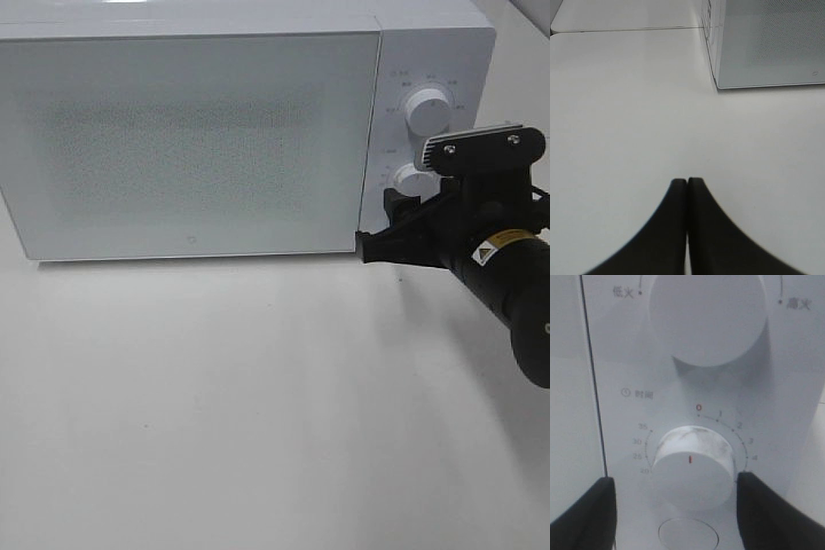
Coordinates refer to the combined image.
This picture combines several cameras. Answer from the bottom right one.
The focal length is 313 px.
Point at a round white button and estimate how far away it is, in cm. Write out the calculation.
Location: (689, 538)
Endpoints: (659, 538), (718, 538)
Apparent size = 718 − 659 = 59 px
Real size ≈ 3.5 cm
Depth = focal length × real size ÷ apparent size = 313 × 3.5 ÷ 59 = 18.6 cm
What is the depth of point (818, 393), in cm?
12.1
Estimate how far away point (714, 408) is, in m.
0.131
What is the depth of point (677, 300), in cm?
9.4
